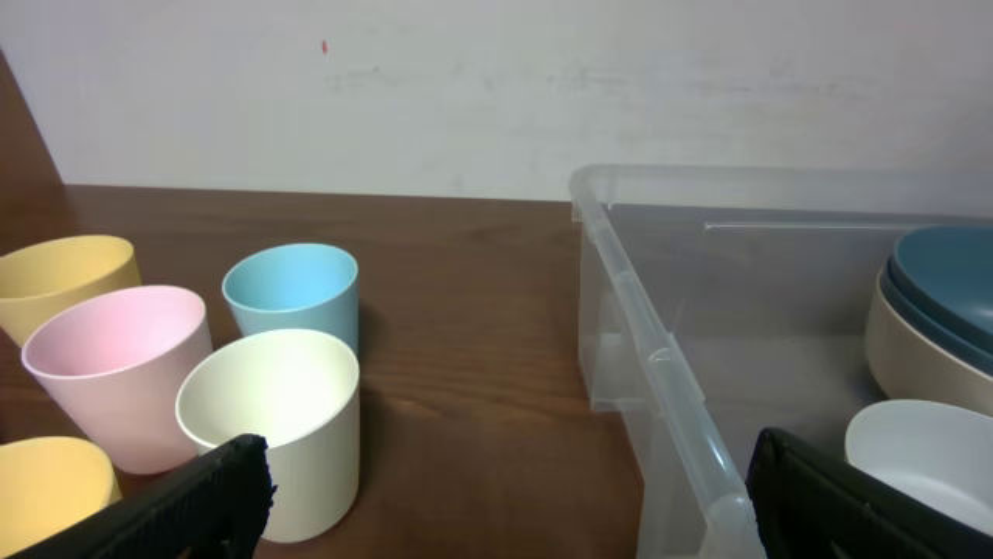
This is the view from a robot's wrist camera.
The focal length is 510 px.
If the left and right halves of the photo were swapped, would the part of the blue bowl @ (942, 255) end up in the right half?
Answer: no
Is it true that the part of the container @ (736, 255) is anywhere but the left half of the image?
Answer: yes
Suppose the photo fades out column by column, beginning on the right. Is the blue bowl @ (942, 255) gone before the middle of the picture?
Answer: yes
